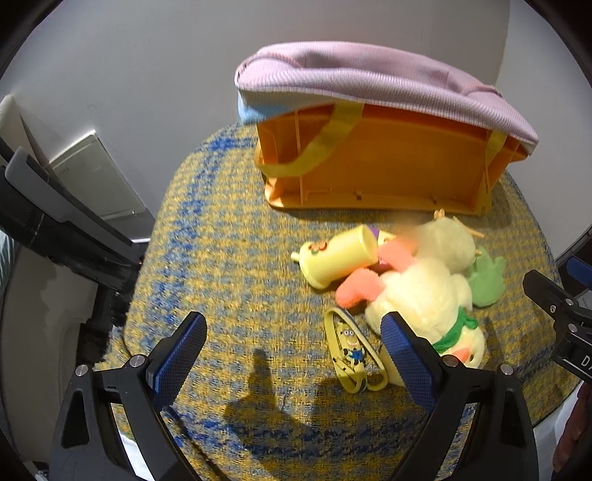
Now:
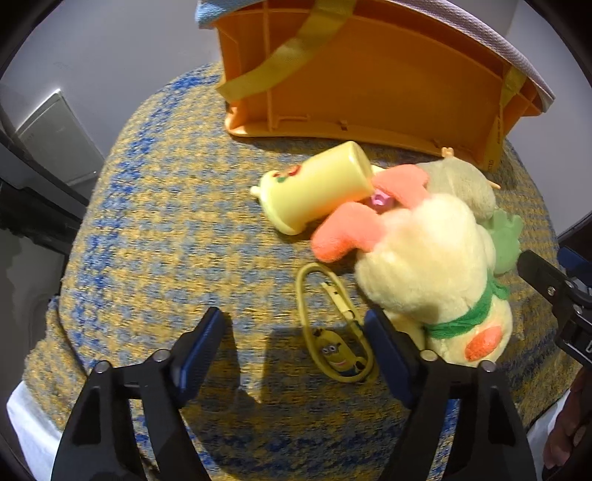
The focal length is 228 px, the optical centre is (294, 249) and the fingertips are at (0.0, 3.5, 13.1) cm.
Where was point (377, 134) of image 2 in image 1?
[385, 200]
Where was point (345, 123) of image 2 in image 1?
[359, 193]
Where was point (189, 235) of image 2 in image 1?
[245, 287]
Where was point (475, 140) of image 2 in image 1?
[469, 191]
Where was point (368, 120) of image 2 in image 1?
[378, 188]
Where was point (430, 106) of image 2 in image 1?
[428, 172]
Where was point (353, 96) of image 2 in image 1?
[366, 173]
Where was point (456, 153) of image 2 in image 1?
[449, 209]
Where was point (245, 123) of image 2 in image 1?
[281, 195]
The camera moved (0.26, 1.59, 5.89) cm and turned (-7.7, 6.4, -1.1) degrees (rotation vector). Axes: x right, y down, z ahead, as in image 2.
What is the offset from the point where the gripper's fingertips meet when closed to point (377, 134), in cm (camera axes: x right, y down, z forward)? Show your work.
Match in image 1: (385, 200)
Lens distortion: too large to triangulate
Estimated depth ≈ 16.8 cm
Right of the camera ≈ 7.1 cm
Down from the camera ≈ -9.9 cm
From the fingertips = (right, down, depth) - fingertips = (7.1, -9.9, 16.8) - (0.0, 3.5, 13.1) = (7.1, -13.4, 3.7) cm
Between the fingers? no
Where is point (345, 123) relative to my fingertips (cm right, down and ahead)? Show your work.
Match in image 1: (359, 193)
Lens distortion: too large to triangulate
Estimated depth ≈ 16.5 cm
Right of the camera ≈ 4.2 cm
Down from the camera ≈ -10.4 cm
From the fingertips = (right, down, depth) - fingertips = (4.2, -10.4, 16.5) - (0.0, 3.5, 13.1) = (4.2, -13.9, 3.4) cm
Between the fingers? no
